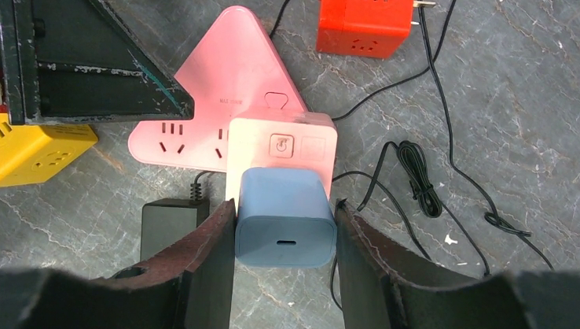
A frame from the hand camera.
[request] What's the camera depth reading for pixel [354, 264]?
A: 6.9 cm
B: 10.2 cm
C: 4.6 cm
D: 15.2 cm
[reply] B
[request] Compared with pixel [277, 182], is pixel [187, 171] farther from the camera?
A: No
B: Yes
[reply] B
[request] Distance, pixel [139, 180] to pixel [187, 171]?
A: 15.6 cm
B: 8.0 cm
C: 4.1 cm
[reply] C
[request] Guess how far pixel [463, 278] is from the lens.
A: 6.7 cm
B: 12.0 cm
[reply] A
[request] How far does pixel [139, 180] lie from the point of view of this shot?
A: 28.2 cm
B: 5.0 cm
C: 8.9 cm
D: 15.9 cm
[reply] A
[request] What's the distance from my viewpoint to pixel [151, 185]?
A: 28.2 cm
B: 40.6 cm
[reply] A
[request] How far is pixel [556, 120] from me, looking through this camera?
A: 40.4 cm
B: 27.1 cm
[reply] B
